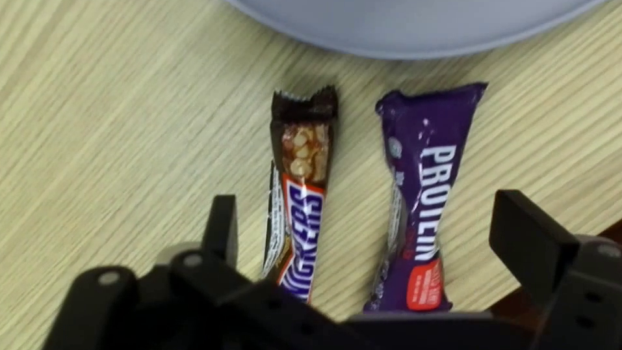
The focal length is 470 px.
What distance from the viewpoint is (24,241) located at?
271 millimetres

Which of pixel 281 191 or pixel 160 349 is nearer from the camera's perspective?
pixel 160 349

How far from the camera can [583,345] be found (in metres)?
0.081

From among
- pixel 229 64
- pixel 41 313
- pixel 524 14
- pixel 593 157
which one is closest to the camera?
pixel 524 14

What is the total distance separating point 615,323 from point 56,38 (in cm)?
23.7

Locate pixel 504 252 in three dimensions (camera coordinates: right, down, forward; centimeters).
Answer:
(6.1, 2.5, 15.7)

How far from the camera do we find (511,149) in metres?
0.244

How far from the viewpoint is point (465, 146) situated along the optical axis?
0.800 ft

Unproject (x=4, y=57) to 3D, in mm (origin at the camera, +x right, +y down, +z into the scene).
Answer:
(-151, -58, 222)

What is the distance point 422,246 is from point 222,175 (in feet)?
0.353

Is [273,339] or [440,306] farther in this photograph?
[440,306]

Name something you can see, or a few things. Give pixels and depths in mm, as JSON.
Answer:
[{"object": "desk", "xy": [18, 92], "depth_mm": 230}]

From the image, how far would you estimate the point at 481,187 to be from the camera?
0.833ft

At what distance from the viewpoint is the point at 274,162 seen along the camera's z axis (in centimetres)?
23.3

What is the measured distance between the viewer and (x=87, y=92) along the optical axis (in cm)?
23.0

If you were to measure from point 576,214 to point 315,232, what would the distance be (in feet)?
0.455

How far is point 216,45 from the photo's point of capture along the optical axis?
0.220 m

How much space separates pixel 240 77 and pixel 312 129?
0.150ft
